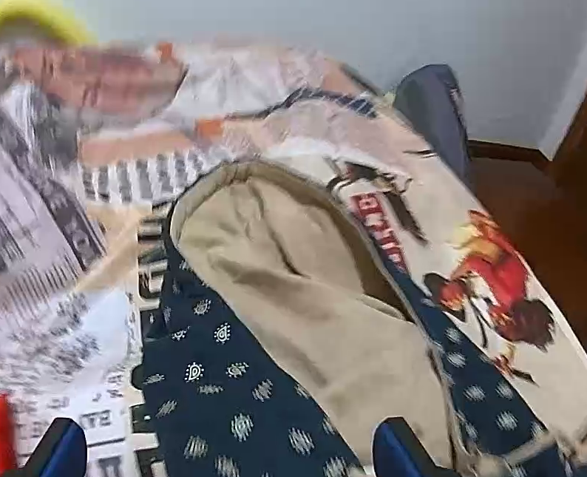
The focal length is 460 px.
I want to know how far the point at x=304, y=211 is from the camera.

0.34 m.

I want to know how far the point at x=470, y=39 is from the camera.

1.41 m.

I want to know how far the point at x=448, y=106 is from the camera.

1.33 m.

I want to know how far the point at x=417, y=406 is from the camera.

0.22 m.

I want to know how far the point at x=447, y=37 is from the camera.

1.38 m.

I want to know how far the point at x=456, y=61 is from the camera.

1.46 m.

